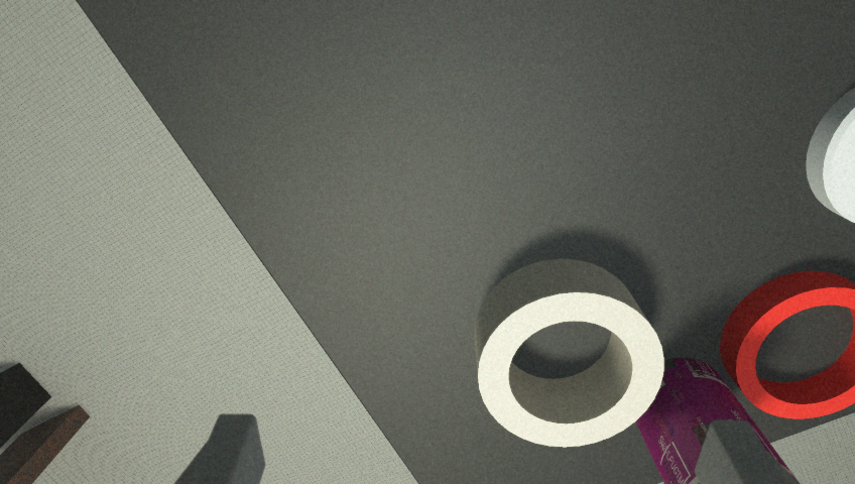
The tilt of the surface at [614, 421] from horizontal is 0 deg.
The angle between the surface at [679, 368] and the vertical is 0 deg.
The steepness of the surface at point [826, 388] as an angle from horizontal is 90 deg.
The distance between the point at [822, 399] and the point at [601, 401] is 153 millimetres.
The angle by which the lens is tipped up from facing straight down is 22 deg.
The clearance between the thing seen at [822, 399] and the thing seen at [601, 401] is 57 millimetres.
